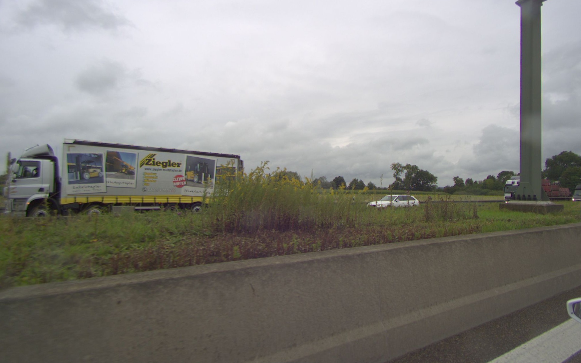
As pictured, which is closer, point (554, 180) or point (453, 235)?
point (453, 235)

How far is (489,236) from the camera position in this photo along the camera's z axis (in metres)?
3.72

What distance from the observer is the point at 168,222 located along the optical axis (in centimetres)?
376

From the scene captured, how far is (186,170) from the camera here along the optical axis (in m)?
17.3

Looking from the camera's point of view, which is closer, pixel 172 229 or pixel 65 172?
pixel 172 229

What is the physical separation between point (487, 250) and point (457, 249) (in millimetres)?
607

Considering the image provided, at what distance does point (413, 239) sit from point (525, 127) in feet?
26.5

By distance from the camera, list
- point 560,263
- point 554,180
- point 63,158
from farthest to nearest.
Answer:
point 554,180, point 63,158, point 560,263

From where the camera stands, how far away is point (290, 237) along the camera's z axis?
338 centimetres

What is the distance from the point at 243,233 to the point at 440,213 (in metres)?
4.59

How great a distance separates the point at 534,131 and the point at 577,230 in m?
5.00

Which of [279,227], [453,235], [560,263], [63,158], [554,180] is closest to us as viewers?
[453,235]

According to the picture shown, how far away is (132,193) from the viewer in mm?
15746

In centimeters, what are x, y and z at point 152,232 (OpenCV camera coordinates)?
(-156, 52, 331)

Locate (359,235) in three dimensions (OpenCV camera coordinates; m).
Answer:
(0.73, 0.54, 3.22)

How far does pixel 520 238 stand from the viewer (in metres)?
4.20

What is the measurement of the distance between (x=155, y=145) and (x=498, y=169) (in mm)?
15658

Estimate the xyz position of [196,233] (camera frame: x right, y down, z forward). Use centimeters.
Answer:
(-117, 59, 361)

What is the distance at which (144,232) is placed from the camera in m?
3.38

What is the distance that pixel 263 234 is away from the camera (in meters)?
3.43

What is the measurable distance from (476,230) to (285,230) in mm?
2782

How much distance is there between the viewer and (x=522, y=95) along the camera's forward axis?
8797mm

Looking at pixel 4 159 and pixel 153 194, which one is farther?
pixel 153 194
